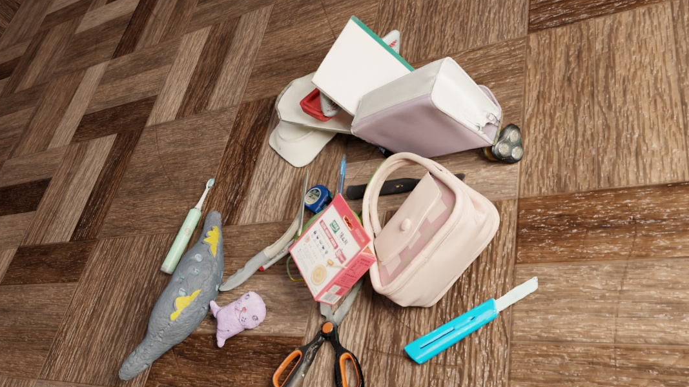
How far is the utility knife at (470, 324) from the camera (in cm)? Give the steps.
Edges: (410, 357), (537, 282)
True size across the view ~ 20.5 cm
Apparent size = sqrt((537 - 410)**2 + (357 - 282)**2) = 147 px
Focal length ~ 590 px
Depth = focal length * true size / apparent size = 590 * 20.5 / 147 = 82.3 cm
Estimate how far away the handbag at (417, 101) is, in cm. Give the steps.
Edges: (351, 132), (498, 102)
True size across the view ~ 23.6 cm
Apparent size = sqrt((498 - 351)**2 + (132 - 102)**2) = 150 px
Depth = focal length * true size / apparent size = 590 * 23.6 / 150 = 92.8 cm
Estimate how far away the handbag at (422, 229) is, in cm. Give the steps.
Edges: (457, 178), (374, 290)
True size across the view ~ 21.0 cm
Apparent size = sqrt((457 - 374)**2 + (290 - 178)**2) = 139 px
Depth = focal length * true size / apparent size = 590 * 21.0 / 139 = 89.1 cm
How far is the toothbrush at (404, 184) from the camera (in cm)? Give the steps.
Edges: (344, 194), (465, 176)
True size across the view ~ 20.6 cm
Apparent size = sqrt((465 - 344)**2 + (194 - 176)**2) = 122 px
Depth = focal length * true size / apparent size = 590 * 20.6 / 122 = 99.6 cm
